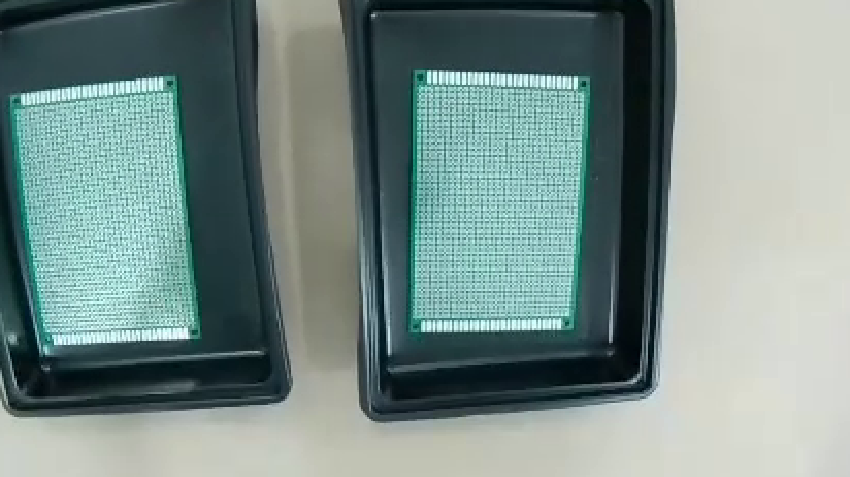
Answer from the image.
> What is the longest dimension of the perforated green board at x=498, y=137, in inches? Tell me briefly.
Physically, the perforated green board at x=498, y=137 is about 4.7 in in length.
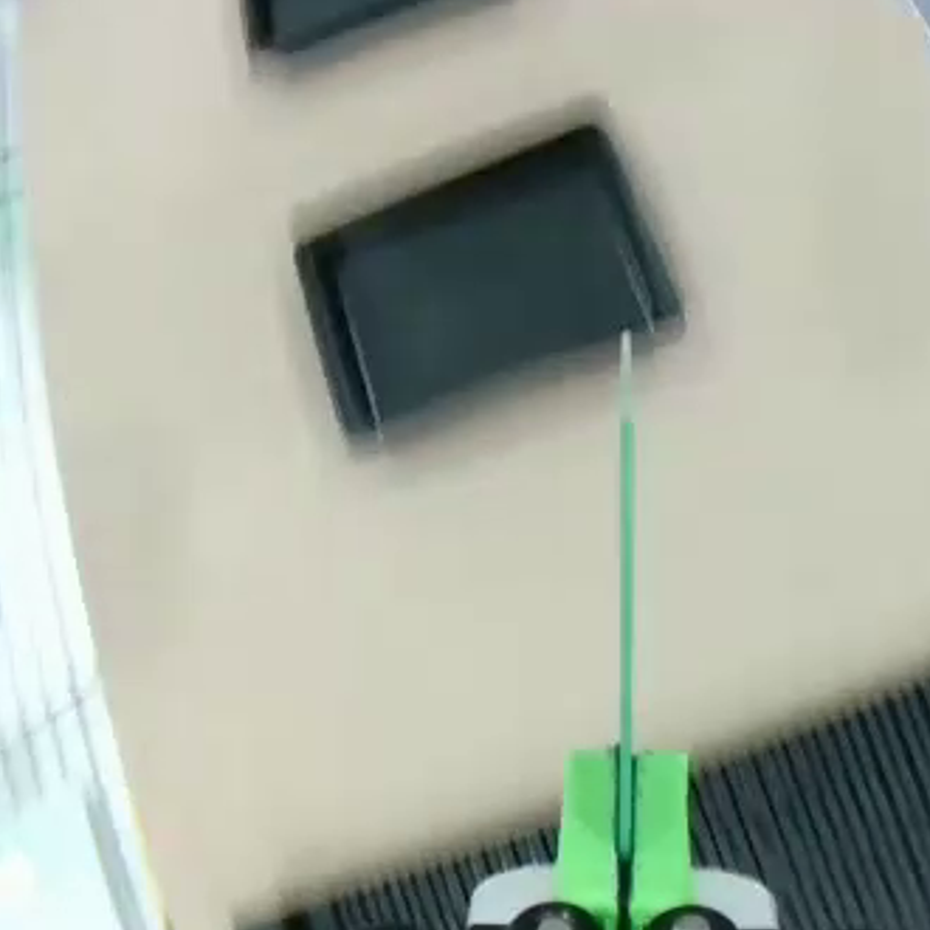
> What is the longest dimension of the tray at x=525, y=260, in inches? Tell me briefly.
Physically, the tray at x=525, y=260 is about 7.4 in in length.
